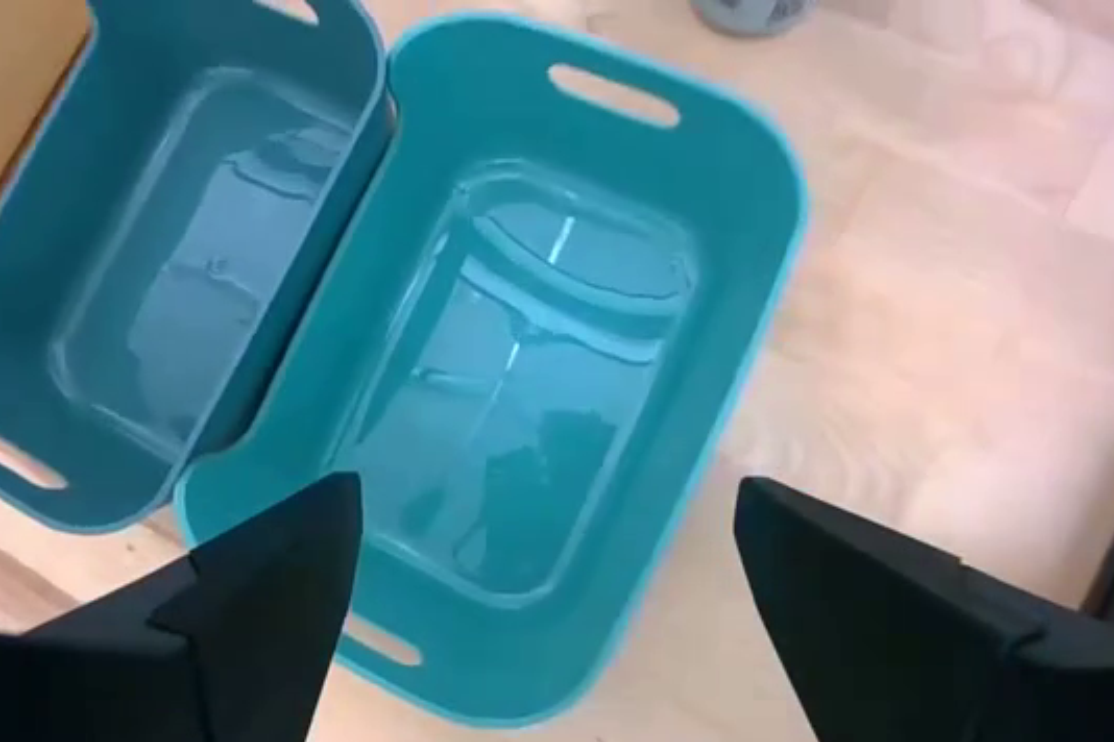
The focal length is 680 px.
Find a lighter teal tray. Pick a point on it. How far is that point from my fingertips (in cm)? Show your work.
Where the fingertips would meet: at (554, 495), depth ≈ 10.9 cm
Lighter teal tray: at (547, 357), depth ≈ 28.0 cm
Forward = object depth - fingertip depth = 28.0 - 10.9 = 17.1 cm
Right of the fingertips ≈ 1.4 cm
Down from the fingertips ≈ -2.8 cm
Total distance = √(forward² + right² + down²) = √(17.1² + 1.4² + (-2.8)²) = 17.4 cm
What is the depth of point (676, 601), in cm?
26.6
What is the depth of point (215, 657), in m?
0.06
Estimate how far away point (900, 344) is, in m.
0.26
